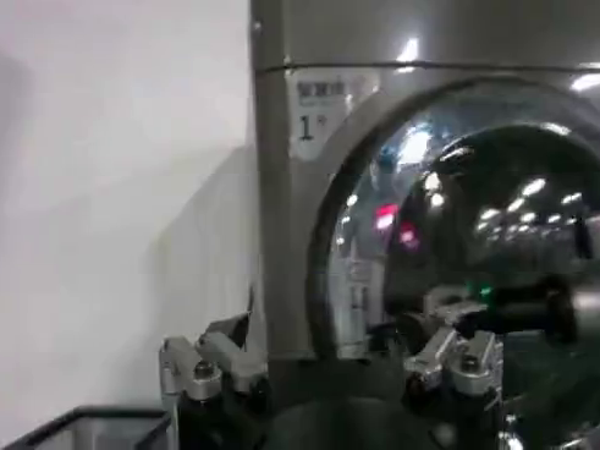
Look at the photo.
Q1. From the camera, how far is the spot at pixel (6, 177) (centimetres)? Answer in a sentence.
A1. The spot at pixel (6, 177) has a depth from the camera of 117.0 centimeters.

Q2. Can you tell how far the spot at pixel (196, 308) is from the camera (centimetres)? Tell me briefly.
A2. The depth at the spot at pixel (196, 308) is 120.1 centimeters.

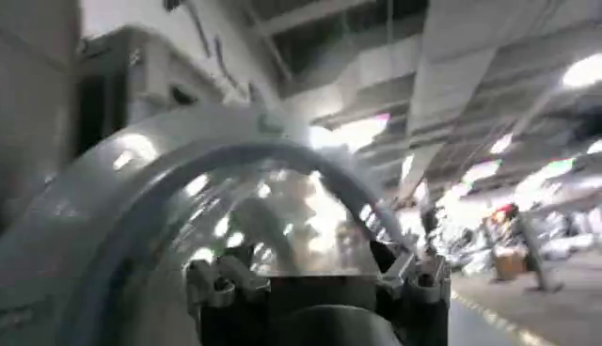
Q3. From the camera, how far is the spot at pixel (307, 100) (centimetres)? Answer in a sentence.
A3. The spot at pixel (307, 100) has a depth from the camera of 617.3 centimeters.

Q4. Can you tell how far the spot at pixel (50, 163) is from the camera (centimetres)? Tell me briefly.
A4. The depth at the spot at pixel (50, 163) is 30.0 centimeters.

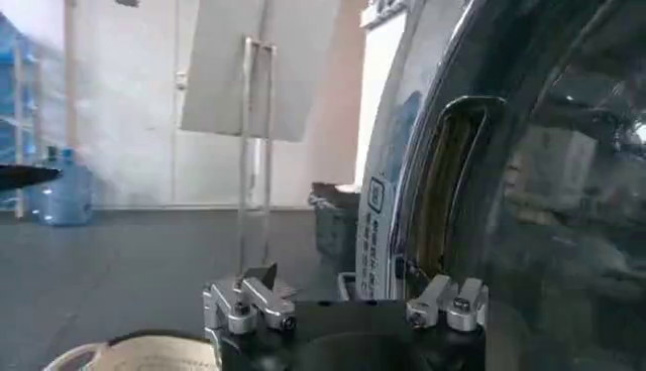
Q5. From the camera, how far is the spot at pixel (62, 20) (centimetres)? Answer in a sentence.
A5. The spot at pixel (62, 20) has a depth from the camera of 238.5 centimeters.

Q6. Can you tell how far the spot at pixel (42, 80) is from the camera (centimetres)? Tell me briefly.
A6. The depth at the spot at pixel (42, 80) is 239.2 centimeters.

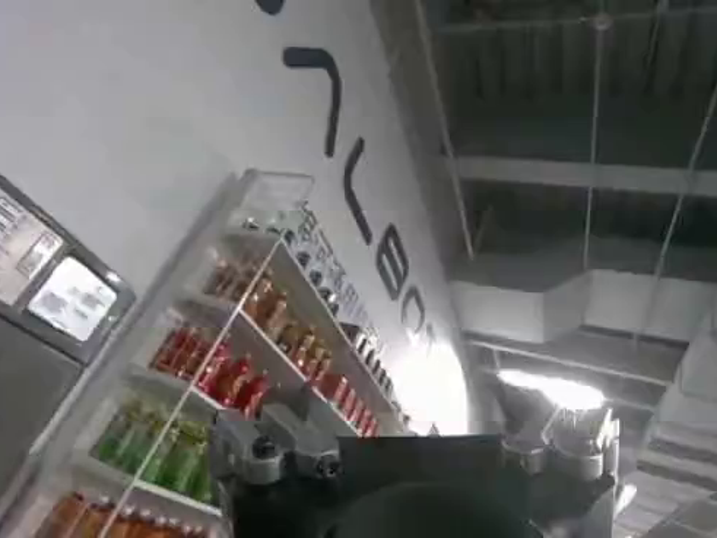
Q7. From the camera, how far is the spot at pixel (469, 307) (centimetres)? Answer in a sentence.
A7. The spot at pixel (469, 307) has a depth from the camera of 588.2 centimeters.

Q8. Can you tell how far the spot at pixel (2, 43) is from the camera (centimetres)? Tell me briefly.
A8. The depth at the spot at pixel (2, 43) is 132.4 centimeters.

